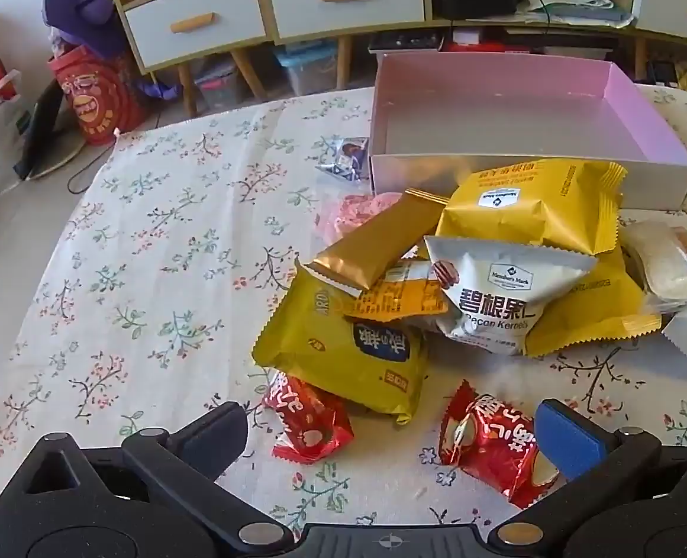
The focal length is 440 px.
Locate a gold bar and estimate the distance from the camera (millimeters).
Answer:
[377,247], 245 millimeters

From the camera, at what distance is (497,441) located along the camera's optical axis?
175 mm

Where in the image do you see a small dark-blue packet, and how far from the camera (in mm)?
(344, 158), 349 mm

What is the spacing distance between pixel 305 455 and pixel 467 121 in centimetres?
32.5

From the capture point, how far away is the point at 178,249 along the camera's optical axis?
1.122 ft

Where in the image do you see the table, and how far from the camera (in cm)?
(155, 244), 35.2 cm

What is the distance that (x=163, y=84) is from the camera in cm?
114.2

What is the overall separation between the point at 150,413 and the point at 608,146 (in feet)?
1.391

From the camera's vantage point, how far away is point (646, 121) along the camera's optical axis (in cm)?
31.5

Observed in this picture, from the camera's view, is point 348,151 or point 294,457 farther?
point 348,151

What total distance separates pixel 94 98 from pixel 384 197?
1.261 metres

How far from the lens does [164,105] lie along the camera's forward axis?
1.253 meters

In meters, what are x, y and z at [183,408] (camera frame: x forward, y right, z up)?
(0.248, -0.099, -0.077)

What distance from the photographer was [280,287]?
0.295 metres

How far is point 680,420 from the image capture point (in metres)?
0.178

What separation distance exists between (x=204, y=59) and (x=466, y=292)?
1192 millimetres

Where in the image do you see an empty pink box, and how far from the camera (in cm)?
(616,87), 36.2 cm

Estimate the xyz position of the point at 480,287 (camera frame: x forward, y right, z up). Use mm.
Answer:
(192, 61, -3)

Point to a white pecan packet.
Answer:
[501, 292]

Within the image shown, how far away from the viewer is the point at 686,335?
0.173m

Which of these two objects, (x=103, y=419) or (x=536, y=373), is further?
(x=103, y=419)

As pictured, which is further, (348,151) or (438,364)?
(348,151)
